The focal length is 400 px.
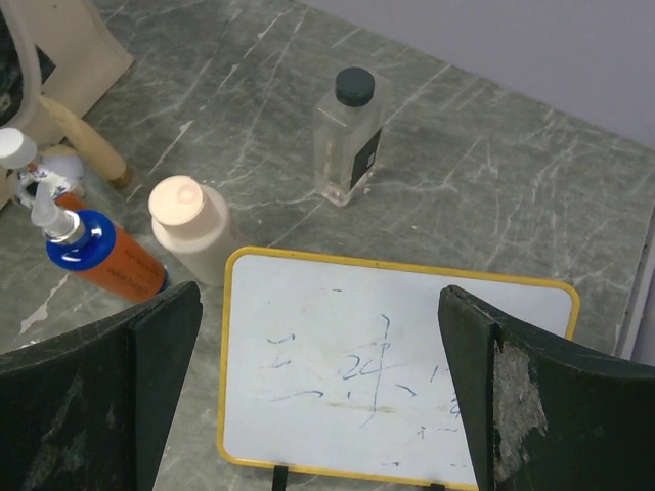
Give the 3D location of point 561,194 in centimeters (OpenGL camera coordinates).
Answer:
(29.7, 6.3, -52.5)

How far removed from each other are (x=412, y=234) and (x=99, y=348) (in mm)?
439

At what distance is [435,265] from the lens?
19.10 inches

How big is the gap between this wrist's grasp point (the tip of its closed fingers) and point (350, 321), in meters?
0.203

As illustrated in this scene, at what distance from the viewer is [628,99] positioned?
51.1 cm

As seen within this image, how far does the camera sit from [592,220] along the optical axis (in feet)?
1.684

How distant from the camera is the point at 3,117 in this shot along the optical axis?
41.1 centimetres

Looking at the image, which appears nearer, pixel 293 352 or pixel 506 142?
pixel 293 352

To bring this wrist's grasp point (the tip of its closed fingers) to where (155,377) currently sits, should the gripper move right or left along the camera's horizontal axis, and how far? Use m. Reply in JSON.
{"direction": "left", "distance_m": 0.047}

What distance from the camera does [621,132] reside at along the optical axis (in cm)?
55.5

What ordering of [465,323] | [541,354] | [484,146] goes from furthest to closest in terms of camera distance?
[484,146]
[465,323]
[541,354]

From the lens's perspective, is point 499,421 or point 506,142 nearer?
point 499,421

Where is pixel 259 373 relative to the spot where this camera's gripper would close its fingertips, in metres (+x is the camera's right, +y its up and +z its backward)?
(-0.064, -0.100, -0.207)

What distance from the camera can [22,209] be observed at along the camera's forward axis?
1.626 ft

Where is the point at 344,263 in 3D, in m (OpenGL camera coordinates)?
(0.008, -0.017, -0.335)

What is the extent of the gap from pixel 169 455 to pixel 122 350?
0.381 metres

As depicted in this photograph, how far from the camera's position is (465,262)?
19.19 inches

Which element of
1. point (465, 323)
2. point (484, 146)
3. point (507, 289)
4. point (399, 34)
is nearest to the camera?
point (465, 323)

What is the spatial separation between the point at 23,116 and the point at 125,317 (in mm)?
452

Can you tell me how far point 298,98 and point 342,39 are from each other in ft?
0.428

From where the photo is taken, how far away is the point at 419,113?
566mm

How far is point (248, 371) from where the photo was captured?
1.170 feet

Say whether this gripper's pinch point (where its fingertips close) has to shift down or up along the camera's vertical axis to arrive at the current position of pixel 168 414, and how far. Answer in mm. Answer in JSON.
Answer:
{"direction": "down", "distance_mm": 35}

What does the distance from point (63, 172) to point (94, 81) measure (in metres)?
0.230

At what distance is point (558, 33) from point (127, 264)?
1.815 ft

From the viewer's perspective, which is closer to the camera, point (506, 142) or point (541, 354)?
point (541, 354)

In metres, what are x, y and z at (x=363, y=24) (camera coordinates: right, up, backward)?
(0.044, 0.338, -0.619)
